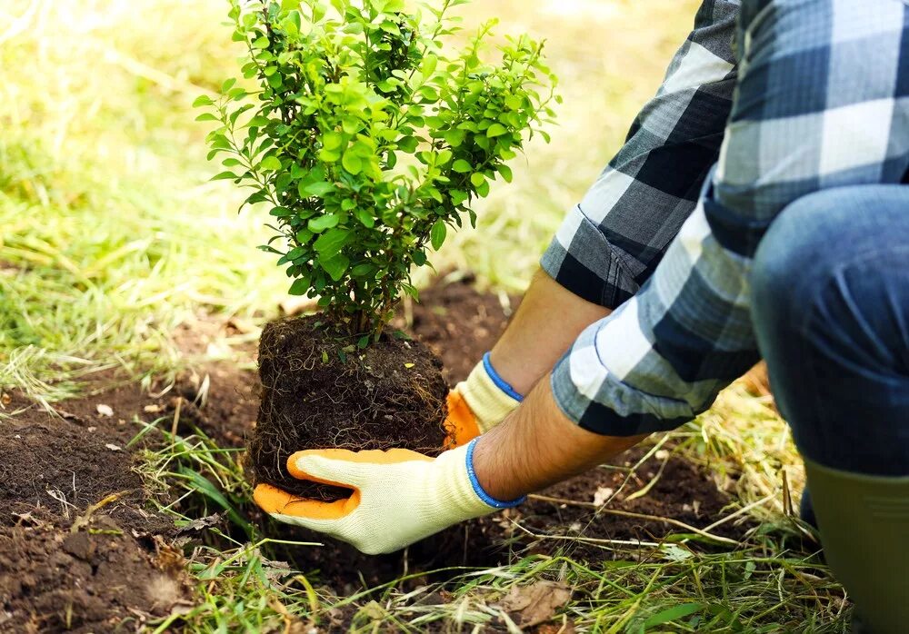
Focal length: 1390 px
the shirt cuff at (610,396), width
[a] 7.3 inches
[b] 3.8 inches
[c] 13.8 inches
[d] 26.3 inches
[b] 3.8 inches
the exposed root at (342,401), width
[a] 23.0 inches
[b] 45.7 inches
[c] 11.6 inches
[d] 5.8 inches
[d] 5.8 inches
Which one's nearer, the exposed root at (342,401) or the shirt cuff at (610,396)?
[a] the exposed root
[b] the shirt cuff
[b] the shirt cuff
Range to the blue glove cuff at (480,487)?
[a] 24.7 inches
[b] 43.2 inches
[c] 14.1 inches
[d] 8.0 inches
[b] 43.2 inches
